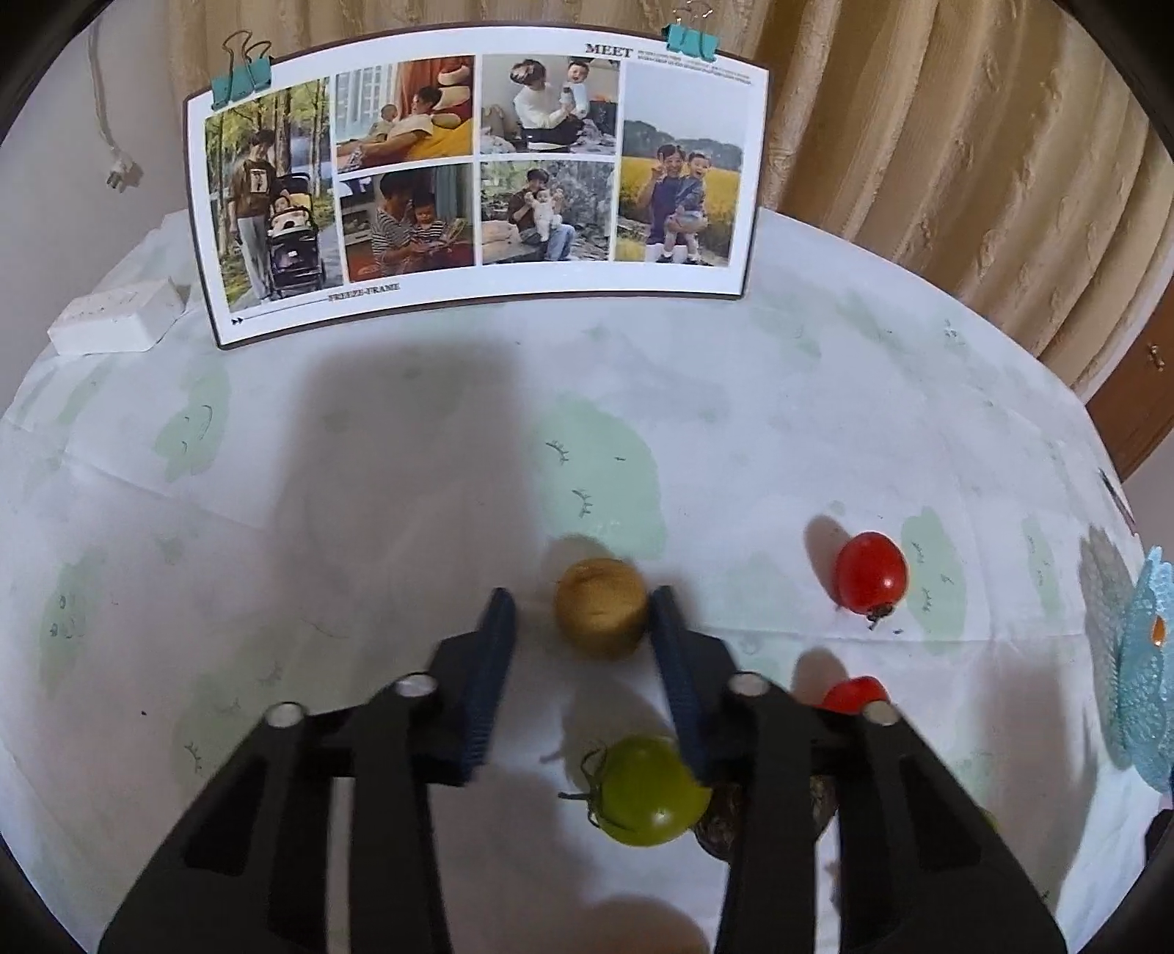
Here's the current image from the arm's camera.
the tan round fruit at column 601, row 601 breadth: 2.4 cm.
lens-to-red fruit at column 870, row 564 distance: 12.5 cm.
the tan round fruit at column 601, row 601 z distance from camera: 11.2 cm.
